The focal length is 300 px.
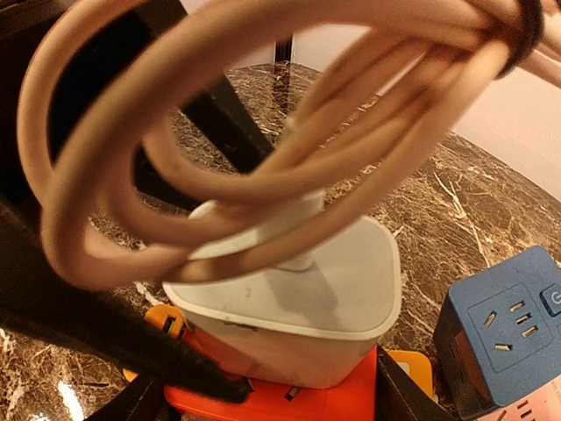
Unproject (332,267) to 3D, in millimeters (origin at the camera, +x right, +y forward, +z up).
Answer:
(12, 59, -11)

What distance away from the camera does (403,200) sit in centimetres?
28.4

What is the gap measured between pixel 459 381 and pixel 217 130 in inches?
5.87

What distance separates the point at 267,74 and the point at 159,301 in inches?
19.94

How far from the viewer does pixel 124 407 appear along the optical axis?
0.188 ft

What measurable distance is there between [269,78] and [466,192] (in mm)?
407

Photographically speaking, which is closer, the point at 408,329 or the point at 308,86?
the point at 408,329

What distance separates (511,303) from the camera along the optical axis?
0.094 m

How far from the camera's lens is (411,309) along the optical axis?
192mm

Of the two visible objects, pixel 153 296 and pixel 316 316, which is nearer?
pixel 316 316

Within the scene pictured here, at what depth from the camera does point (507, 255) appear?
0.232 m

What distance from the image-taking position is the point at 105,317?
1.43 inches

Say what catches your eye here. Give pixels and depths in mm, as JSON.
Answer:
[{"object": "red socket block", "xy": [289, 399], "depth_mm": 68}]

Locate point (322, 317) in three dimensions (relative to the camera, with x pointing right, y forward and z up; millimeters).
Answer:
(9, 54, -20)

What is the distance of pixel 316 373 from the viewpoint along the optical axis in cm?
6.3

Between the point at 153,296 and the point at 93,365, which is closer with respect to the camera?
the point at 93,365

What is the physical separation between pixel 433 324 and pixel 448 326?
78 millimetres

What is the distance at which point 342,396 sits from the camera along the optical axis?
6.8 centimetres
